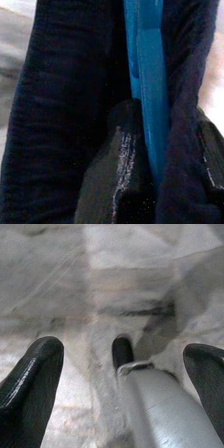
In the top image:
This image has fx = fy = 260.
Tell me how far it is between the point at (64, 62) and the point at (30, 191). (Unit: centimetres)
Best guess: 5.8 centimetres.
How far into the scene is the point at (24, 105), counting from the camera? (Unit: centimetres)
Approximately 11.3 centimetres.
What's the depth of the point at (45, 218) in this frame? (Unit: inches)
That's 4.1 inches.
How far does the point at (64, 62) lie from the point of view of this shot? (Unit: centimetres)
12.4 centimetres.
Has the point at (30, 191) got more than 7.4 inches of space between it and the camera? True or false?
false
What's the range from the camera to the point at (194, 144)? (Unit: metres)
It's roughly 0.066 metres from the lens.
